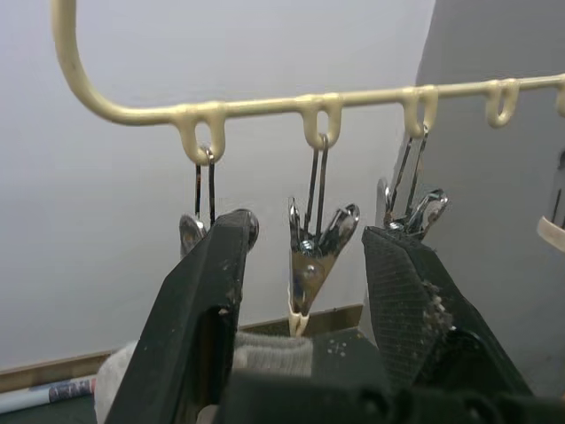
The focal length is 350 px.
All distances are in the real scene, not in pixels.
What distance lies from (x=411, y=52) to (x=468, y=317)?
0.784 metres

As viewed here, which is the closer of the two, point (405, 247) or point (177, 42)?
point (405, 247)

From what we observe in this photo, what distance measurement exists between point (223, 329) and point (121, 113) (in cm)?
10.4

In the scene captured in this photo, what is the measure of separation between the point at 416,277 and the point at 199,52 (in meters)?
0.599

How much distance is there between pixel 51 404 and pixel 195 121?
2.786 feet

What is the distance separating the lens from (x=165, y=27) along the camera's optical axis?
1.779 ft

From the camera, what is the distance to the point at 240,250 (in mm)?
77

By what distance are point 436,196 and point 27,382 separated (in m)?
0.897

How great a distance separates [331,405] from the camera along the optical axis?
4.3cm

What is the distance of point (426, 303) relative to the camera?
2.64 inches

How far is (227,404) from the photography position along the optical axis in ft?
0.148

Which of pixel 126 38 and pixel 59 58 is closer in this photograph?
pixel 59 58

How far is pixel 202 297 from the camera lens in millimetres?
64

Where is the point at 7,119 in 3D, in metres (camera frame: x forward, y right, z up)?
(0.531, -0.425, 0.143)

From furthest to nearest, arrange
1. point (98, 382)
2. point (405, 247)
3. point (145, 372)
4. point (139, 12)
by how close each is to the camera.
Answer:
point (139, 12) > point (98, 382) > point (405, 247) > point (145, 372)

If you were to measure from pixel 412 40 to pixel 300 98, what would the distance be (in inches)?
26.85

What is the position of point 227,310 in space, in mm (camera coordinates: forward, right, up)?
(63, -10, -18)

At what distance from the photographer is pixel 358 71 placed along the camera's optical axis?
2.294 ft

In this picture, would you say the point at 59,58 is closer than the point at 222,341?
No

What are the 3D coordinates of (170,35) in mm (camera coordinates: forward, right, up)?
(551, -179, 282)

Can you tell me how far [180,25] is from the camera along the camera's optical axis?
1.798 feet

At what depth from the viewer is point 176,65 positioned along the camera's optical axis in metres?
0.573

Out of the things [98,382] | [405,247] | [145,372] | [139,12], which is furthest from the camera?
[139,12]
